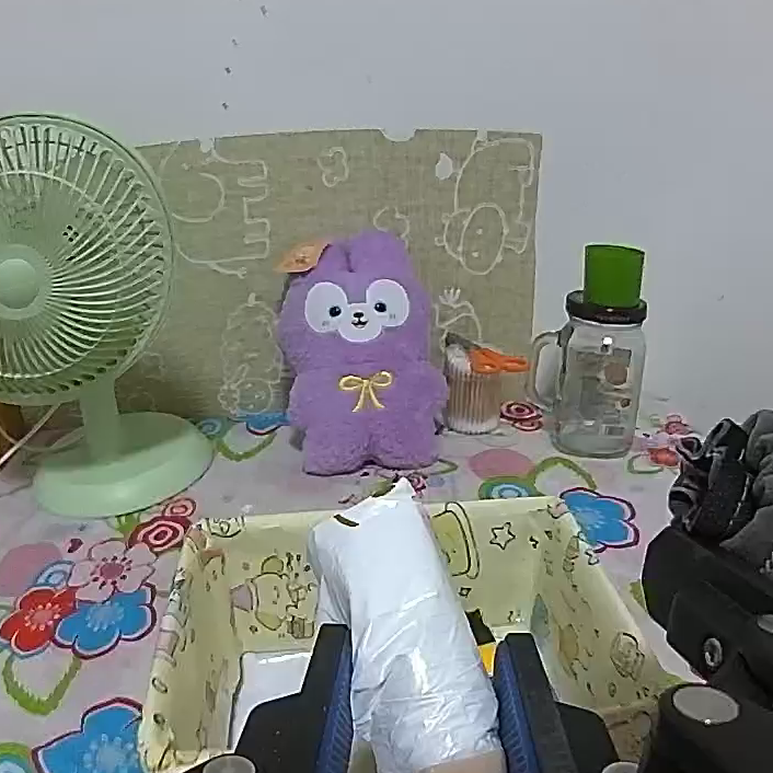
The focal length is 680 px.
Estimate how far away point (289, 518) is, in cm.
33.6
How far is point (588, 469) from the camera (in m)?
0.582
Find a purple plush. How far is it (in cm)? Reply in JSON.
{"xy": [355, 322], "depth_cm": 56.3}
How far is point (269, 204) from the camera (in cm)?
59.6
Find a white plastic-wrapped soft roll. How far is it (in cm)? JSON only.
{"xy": [422, 689], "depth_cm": 10.4}
